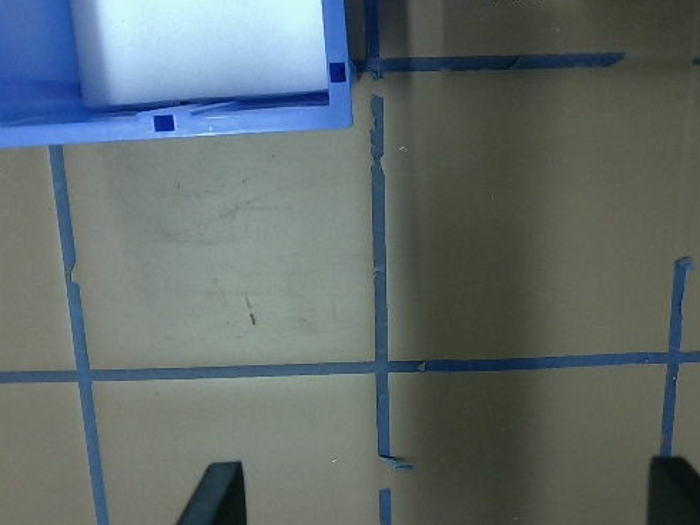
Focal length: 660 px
Tell me if the point at (206, 451) is farther away than the point at (261, 64). yep
Give me the range from the camera to the point at (311, 6). Use centimeters. Roughly 43.8 centimeters from the viewpoint.
what is distance of the point at (408, 200) to the camera
Use centimeters. Its depth is about 50.1 centimeters.
Estimate how far from the lens the point at (528, 354) is. Use centimeters. It's roughly 52.9 centimeters from the lens.
